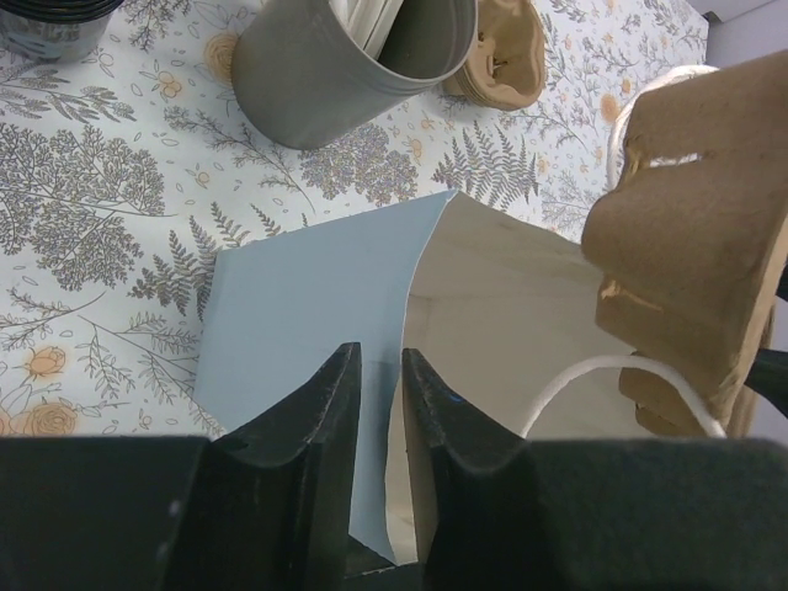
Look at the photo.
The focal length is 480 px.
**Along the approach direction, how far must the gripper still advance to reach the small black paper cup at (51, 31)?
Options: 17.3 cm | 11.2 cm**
17.3 cm

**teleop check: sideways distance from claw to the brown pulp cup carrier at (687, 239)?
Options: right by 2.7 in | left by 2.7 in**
right by 2.7 in

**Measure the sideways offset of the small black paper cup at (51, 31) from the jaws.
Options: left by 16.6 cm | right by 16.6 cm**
left by 16.6 cm

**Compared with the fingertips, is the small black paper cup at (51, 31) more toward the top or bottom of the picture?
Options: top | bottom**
top

